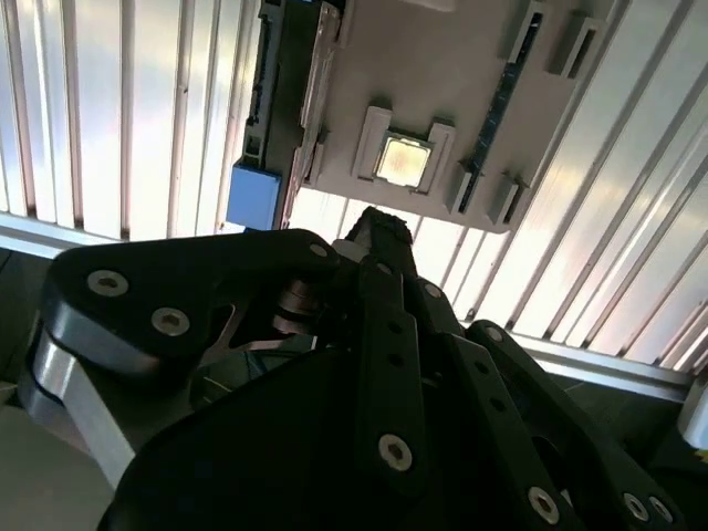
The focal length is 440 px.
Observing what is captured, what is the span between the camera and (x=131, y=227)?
37.9 centimetres

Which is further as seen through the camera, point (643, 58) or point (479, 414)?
point (643, 58)

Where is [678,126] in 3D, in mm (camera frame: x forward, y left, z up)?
(322, -243, 101)

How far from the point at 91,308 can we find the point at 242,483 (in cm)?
3.7

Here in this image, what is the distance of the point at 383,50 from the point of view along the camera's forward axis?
0.30m

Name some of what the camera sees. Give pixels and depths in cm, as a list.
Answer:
- disk (257, 194): 18.8 cm

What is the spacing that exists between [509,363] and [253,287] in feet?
0.23

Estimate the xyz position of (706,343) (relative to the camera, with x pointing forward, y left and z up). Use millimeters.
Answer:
(417, -341, -78)

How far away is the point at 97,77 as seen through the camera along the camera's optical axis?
12.56 inches

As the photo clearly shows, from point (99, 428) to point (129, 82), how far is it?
32.2cm

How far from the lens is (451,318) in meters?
0.13

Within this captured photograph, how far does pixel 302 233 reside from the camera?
11.8 cm

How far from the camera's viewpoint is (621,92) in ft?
1.03

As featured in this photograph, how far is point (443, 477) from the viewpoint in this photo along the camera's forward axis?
0.07 metres

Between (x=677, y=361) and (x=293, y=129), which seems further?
(x=677, y=361)

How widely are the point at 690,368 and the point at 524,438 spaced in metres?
0.47

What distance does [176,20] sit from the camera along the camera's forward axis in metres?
0.30

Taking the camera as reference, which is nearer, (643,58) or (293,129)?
(293,129)
